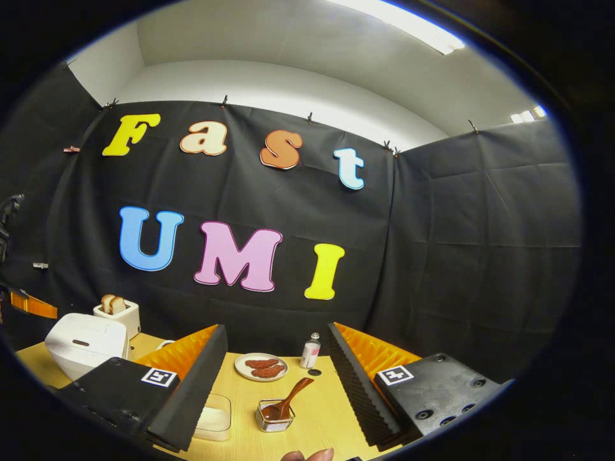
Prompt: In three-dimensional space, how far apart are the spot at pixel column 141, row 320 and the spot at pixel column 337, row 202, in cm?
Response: The real-world distance between the spot at pixel column 141, row 320 and the spot at pixel column 337, row 202 is approximately 121.7 centimetres.

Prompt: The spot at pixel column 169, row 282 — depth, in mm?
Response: The range from the camera to the spot at pixel column 169, row 282 is 725 millimetres.

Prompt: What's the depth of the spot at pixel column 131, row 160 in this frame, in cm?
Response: Seen from the camera, the spot at pixel column 131, row 160 lies at a depth of 63.3 centimetres.

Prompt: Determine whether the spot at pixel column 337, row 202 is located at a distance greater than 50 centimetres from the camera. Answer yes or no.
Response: yes

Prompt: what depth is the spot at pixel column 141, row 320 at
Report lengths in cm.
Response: In camera coordinates, the spot at pixel column 141, row 320 has a depth of 64.3 centimetres.

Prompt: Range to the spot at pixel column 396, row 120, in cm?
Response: Measured from the camera, the spot at pixel column 396, row 120 is 159.3 centimetres away.

